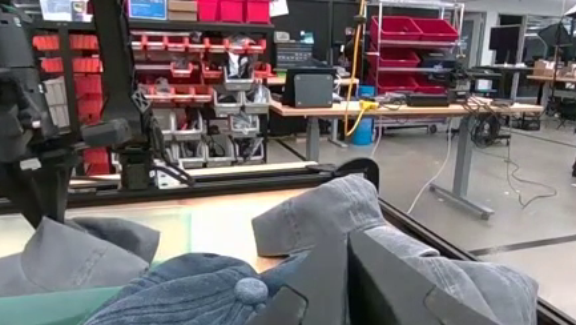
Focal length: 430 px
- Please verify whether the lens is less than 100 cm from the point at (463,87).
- No.
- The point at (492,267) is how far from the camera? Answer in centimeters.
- That's 36.4 cm.
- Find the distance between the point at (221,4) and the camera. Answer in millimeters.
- Looks like 2208 mm.
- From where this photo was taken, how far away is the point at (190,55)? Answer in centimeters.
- I'd estimate 219.5 cm.
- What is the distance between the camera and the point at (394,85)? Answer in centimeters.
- It's about 361.0 cm away.
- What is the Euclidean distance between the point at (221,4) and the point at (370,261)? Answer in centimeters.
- I get 229.9 cm.
